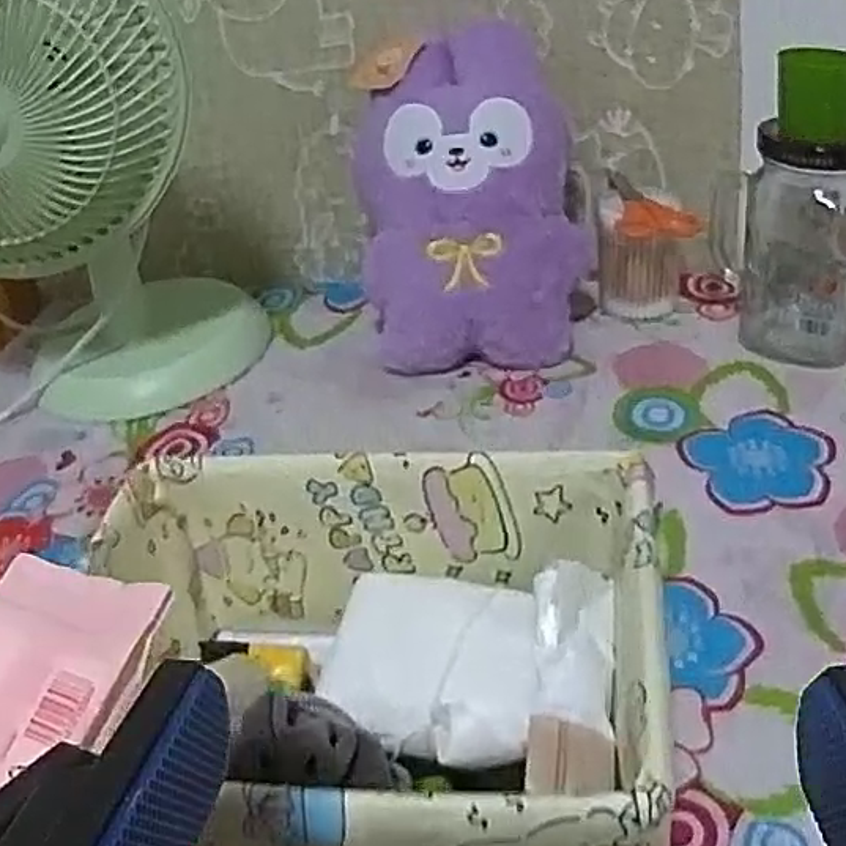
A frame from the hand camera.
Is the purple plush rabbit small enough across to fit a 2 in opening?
Nope.
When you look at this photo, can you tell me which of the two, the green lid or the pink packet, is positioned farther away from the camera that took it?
The green lid.
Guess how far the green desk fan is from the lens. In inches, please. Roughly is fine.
16 in.
